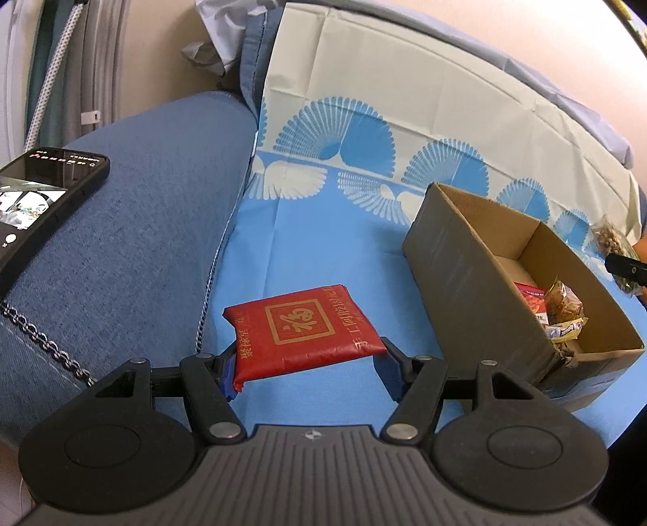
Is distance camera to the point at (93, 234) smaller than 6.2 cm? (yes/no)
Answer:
No
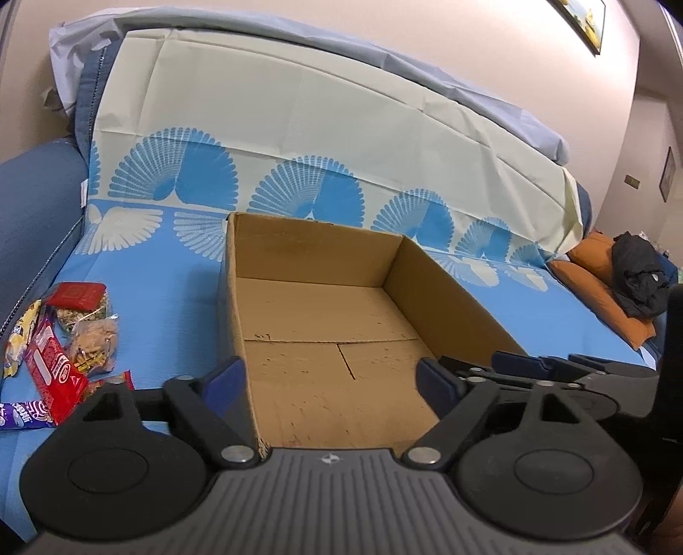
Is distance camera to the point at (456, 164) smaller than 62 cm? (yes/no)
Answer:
No
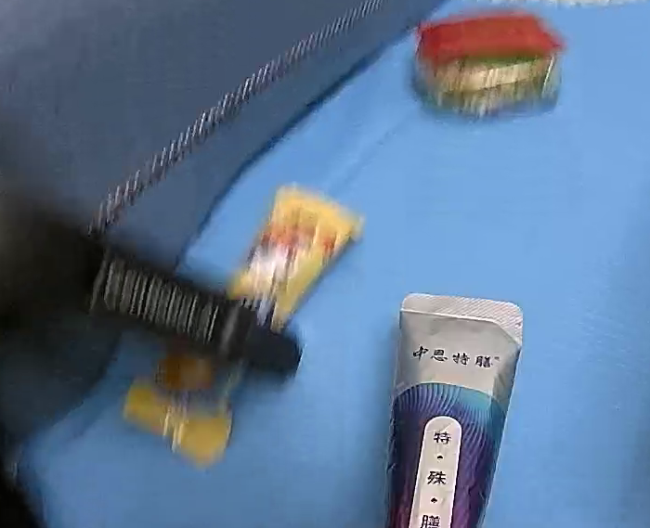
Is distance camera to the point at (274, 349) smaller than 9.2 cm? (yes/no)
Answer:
No
